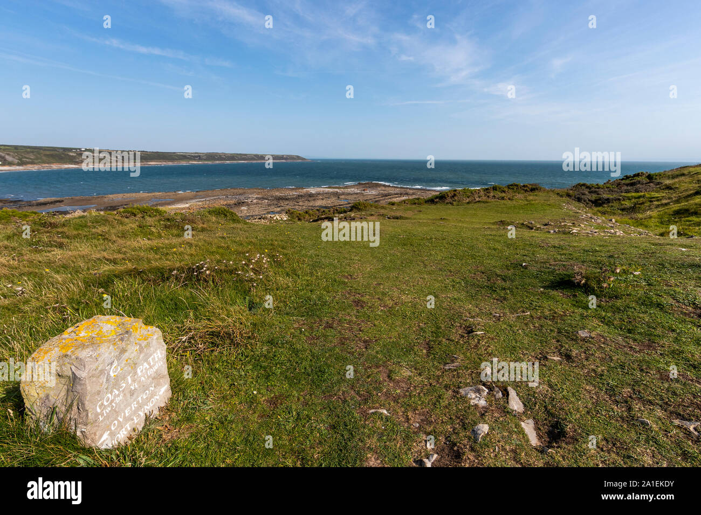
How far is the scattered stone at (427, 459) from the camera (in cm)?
398.8
